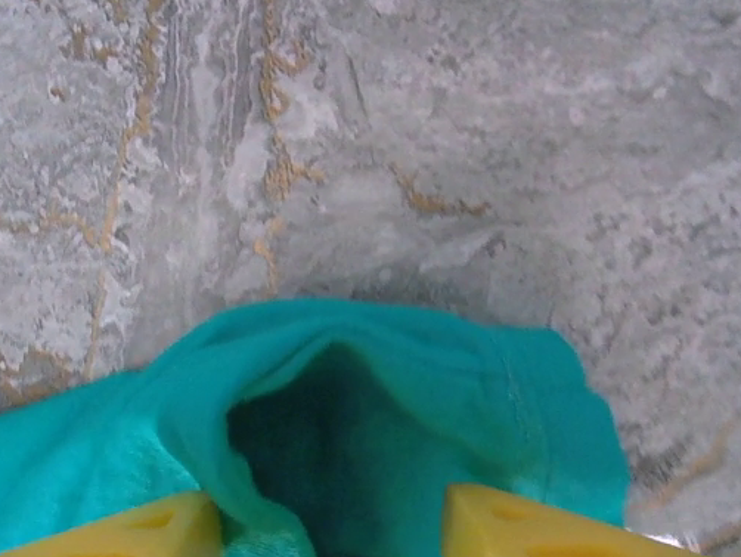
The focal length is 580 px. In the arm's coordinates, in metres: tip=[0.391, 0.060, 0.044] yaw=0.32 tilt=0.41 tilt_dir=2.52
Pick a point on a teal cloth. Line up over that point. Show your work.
Teal cloth: at (325, 417)
Where the gripper would land: (357, 465)
Gap right in the picture: about -0.006 m
Gap up in the picture: about 0.009 m
Picture right, in the arm's axes = (cos(yaw), sin(yaw)) = (cos(0.32), sin(0.32)) = (0.949, 0.315)
Picture up, in the arm's axes = (-sin(yaw), cos(yaw)) = (-0.315, 0.949)
Move = gap right * picture right + gap up * picture up = -0.006 * (0.949, 0.315) + 0.009 * (-0.315, 0.949) = (-0.009, 0.007) m
Target = tip + move = (0.391, 0.060) + (-0.009, 0.007) = (0.382, 0.067) m
Distance to move = sqrt((-0.009)^2 + 0.007^2) = 0.011 m
Lined up to begin with (within 0.02 m)? 0.011 < 0.02, so yes
